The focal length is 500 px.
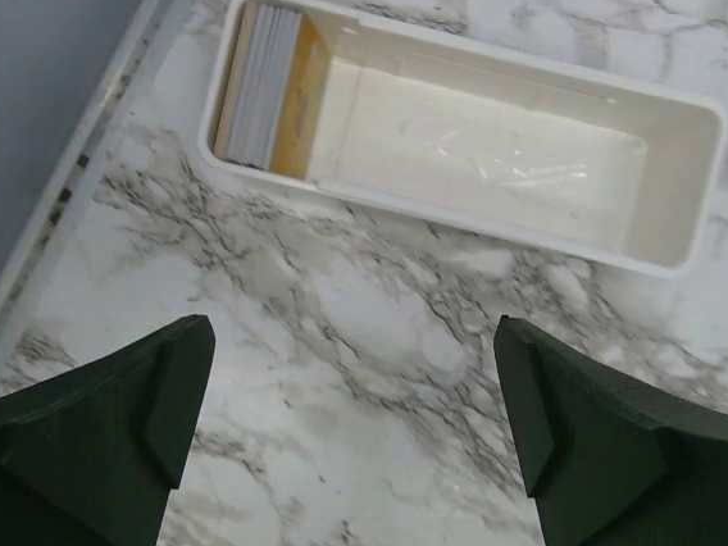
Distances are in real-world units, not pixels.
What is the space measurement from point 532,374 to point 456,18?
27.2cm

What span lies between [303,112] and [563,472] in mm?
247

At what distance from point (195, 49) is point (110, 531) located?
0.304 m

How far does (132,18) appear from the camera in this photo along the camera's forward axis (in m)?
0.347

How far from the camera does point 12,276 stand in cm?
35.0

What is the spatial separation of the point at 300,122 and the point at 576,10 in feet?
0.626

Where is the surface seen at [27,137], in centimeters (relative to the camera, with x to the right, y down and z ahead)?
(-22.2, -8.9, 33.2)

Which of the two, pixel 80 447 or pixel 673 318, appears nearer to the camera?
pixel 80 447

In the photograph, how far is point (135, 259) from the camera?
1.074ft

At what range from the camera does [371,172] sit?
0.317 metres

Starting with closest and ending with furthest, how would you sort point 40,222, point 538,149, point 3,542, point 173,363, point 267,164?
1. point 3,542
2. point 173,363
3. point 267,164
4. point 538,149
5. point 40,222

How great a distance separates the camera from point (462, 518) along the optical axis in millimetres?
329

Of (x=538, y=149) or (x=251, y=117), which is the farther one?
(x=538, y=149)

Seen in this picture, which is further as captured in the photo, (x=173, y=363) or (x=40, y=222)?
(x=40, y=222)

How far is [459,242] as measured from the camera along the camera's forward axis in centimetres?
32.1

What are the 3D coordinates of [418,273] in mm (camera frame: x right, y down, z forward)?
(35, 0, 323)

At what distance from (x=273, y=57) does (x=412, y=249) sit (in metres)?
0.139

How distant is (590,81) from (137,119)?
27.3 cm

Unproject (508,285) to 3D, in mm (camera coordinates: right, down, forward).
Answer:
(93, 8, 322)

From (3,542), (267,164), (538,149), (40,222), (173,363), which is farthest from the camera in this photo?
(40,222)

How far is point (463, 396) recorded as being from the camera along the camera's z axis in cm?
32.6

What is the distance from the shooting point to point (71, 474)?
0.084m

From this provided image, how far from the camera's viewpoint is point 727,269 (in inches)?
12.49
